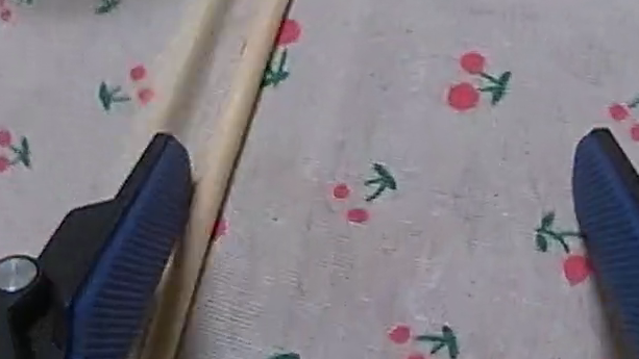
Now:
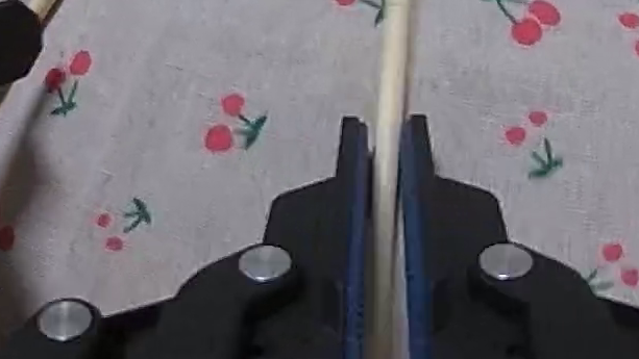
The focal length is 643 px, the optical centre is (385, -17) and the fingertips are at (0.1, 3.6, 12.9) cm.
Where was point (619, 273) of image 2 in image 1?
out of view
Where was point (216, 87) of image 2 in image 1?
[450, 46]
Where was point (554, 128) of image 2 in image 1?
out of view
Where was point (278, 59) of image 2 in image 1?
[510, 16]
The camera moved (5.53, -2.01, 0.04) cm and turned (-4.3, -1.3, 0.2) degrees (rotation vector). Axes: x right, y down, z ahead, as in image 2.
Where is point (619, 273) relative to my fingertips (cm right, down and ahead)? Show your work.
Match in image 1: out of view, so can't triangulate
Depth by eye ≈ 11.0 cm
Right of the camera ≈ 4.6 cm
Down from the camera ≈ 5.6 cm
From the fingertips = (right, down, depth) - fingertips = (4.6, 5.6, 11.0) - (0.1, 3.6, 12.9) = (4.5, 2.0, -1.9) cm
Between the fingers? maybe
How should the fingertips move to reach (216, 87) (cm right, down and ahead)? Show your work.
Match in image 1: (450, 46)
Lens distortion: small
Without the rotation = (450, 46) rotated by (4.3, 1.3, -0.2) degrees = (465, -3)
Disparity in x = 465 - 216 = 249 px
Pixels from centre = 465 - 385 = 80 px
Depth = (focal length * move right - pixels from centre * move ahead) / disparity = (643 * 5.53 - 80 * 0.04) / 249 = (3555.79 - 3.2) / 249 = 3552.59 / 249 = 14.3 cm
Right of the camera ≈ -3.9 cm
Down from the camera ≈ 2.4 cm
From the fingertips = (right, down, depth) - fingertips = (-3.9, 2.4, 14.3) - (0.1, 3.6, 12.9) = (-4.0, -1.2, 1.4) cm
Between the fingers? no
